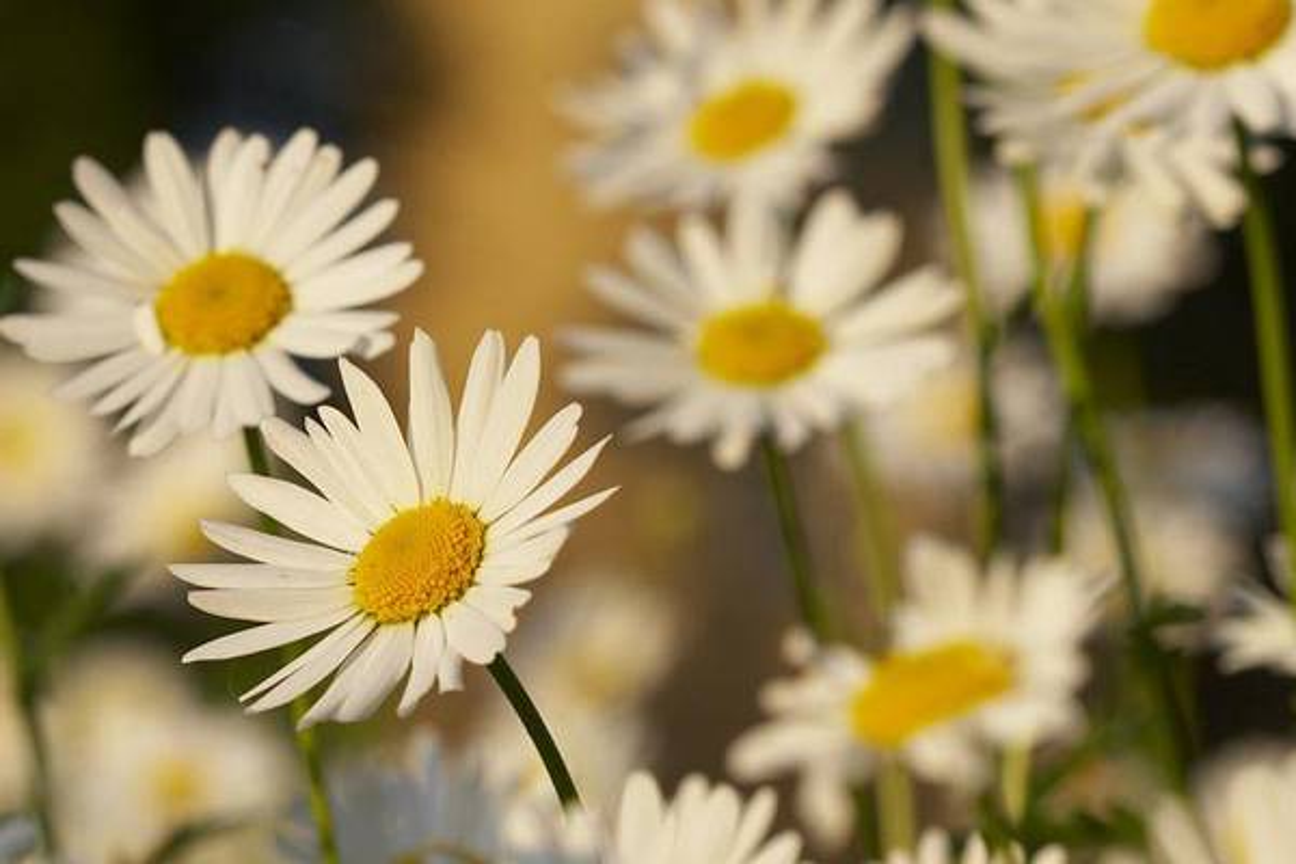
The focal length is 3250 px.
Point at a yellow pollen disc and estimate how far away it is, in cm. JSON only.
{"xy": [927, 690], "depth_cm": 36.4}
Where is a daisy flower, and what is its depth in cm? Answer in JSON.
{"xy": [396, 534], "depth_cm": 29.6}
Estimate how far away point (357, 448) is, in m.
0.297
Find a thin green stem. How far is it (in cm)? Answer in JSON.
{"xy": [873, 521], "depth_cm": 40.6}
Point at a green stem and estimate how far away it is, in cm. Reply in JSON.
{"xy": [1104, 480], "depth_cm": 37.1}
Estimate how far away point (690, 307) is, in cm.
43.1
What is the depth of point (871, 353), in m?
0.412
